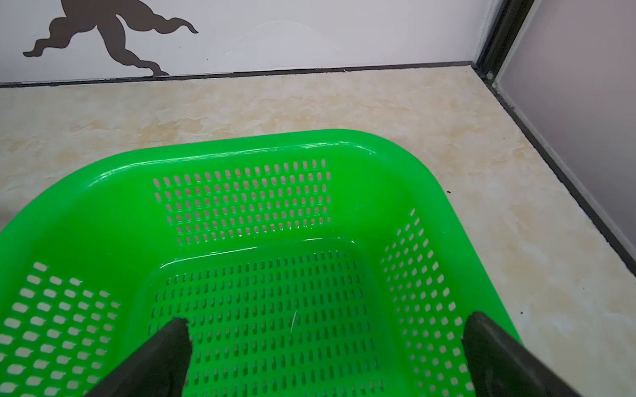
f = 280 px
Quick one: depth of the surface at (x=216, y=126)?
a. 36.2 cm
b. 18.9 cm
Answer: a.
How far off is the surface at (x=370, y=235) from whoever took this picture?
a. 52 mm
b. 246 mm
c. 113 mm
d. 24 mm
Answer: b.
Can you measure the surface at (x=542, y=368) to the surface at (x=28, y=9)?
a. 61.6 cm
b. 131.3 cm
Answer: a.
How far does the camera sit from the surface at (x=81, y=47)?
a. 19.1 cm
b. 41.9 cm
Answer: b.
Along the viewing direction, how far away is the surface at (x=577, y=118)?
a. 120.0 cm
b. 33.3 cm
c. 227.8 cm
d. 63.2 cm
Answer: b.
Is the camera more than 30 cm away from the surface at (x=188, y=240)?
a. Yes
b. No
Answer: b.
